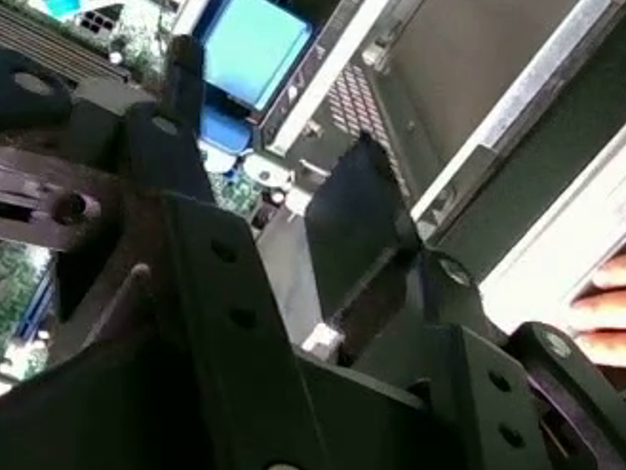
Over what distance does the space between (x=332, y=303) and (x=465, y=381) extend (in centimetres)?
4.6

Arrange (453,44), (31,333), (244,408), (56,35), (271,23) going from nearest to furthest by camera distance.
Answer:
(244,408)
(271,23)
(453,44)
(56,35)
(31,333)

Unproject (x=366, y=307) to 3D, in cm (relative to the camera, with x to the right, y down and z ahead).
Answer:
(0.9, 1.3, 13.5)

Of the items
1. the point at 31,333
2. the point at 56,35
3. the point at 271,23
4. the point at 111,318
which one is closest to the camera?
the point at 111,318

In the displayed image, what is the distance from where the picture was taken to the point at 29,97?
9.9 centimetres

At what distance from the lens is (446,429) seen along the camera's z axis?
0.303 feet

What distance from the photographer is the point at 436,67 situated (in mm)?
297

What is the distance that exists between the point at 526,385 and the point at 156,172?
57 mm

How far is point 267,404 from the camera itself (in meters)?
0.074

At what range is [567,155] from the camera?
19.4cm

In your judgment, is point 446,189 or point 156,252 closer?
point 156,252

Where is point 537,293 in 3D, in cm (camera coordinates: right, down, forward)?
(12.5, 3.3, 44.6)

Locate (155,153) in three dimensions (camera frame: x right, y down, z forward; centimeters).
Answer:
(-2.3, -1.2, 10.9)

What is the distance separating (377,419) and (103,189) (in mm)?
48

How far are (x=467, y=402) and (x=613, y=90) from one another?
0.119 meters

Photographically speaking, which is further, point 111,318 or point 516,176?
point 516,176

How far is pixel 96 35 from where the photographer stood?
12.56 inches

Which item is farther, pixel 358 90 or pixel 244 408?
pixel 358 90

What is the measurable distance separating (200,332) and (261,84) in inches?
4.98

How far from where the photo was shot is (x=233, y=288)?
0.086 m

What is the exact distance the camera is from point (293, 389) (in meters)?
0.078

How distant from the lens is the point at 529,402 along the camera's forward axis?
3.92 inches

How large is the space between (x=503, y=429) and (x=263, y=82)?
0.124 m
